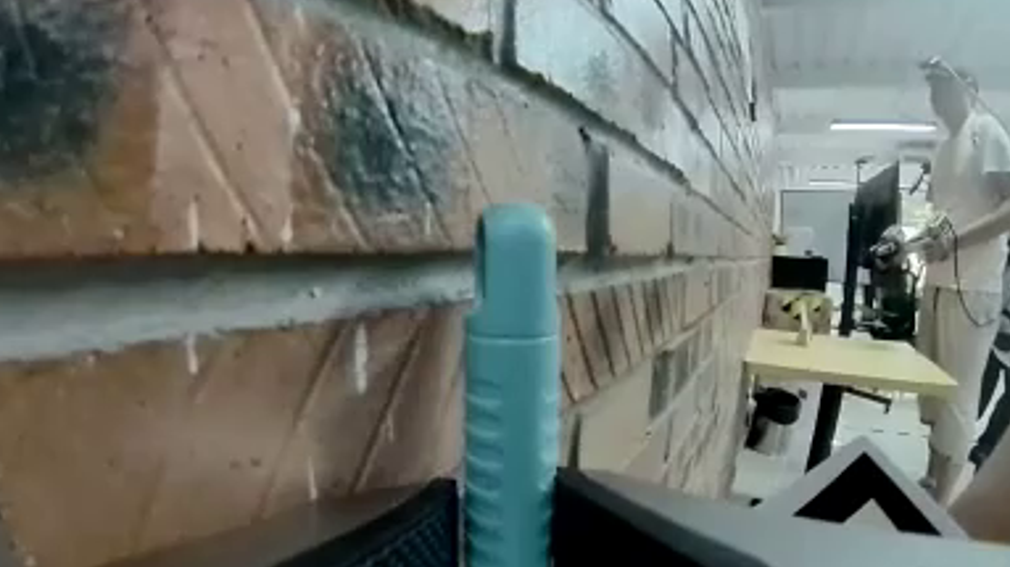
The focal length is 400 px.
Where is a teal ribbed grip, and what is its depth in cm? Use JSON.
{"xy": [512, 359], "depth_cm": 9.0}
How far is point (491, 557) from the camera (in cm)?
8.6
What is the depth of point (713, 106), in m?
0.402
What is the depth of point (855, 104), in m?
3.108
